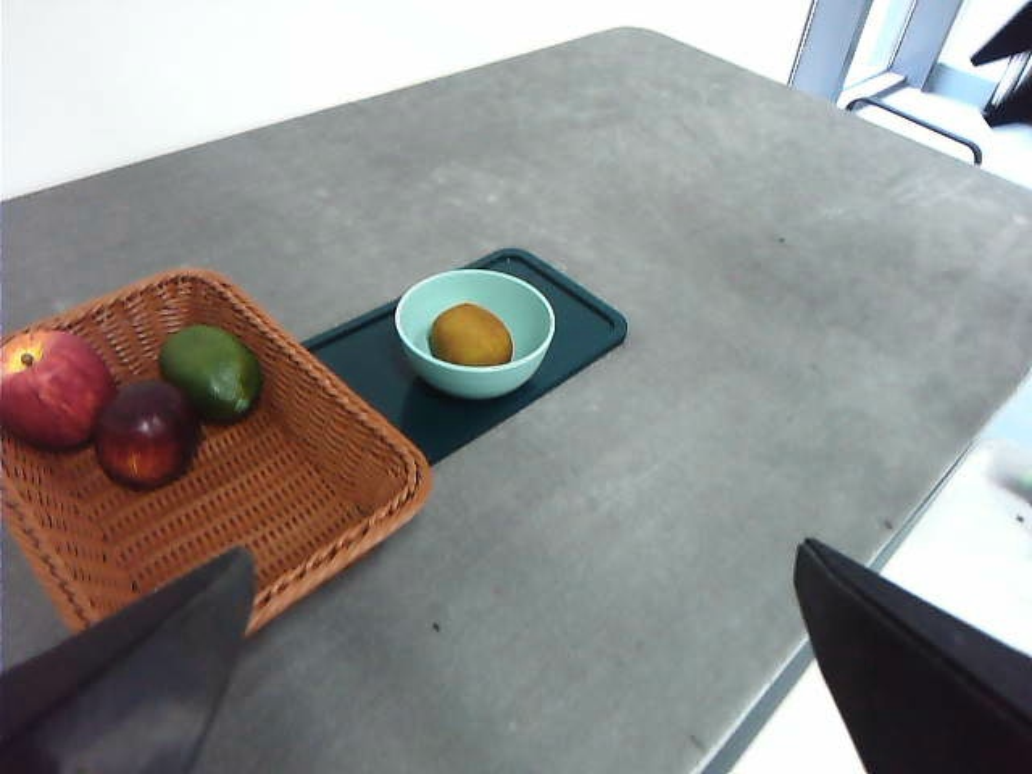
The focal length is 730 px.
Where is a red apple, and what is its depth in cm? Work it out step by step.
Position in the image: (52, 389)
Edge pixels: (58, 331), (58, 452)
Size in the image = 452 - 331 = 121 px
Real size ≈ 7.8 cm
Distance = focal length * real size / size in the image = 730 * 7.8 / 121 = 47.1 cm
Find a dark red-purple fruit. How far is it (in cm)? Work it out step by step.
Position in the image: (147, 432)
Edge pixels: (118, 483), (175, 389)
Size in the image = sqrt((175 - 118)^2 + (483 - 389)^2) = 110 px
Real size ≈ 6.6 cm
Distance = focal length * real size / size in the image = 730 * 6.6 / 110 = 43.8 cm
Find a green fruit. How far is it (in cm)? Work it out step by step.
Position in the image: (212, 368)
Edge pixels: (177, 331), (249, 408)
Size in the image = sqrt((249 - 177)^2 + (408 - 331)^2) = 105 px
Real size ≈ 7.5 cm
Distance = focal length * real size / size in the image = 730 * 7.5 / 105 = 52.1 cm
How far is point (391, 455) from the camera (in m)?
0.447
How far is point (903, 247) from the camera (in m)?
0.784
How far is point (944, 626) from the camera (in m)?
0.091
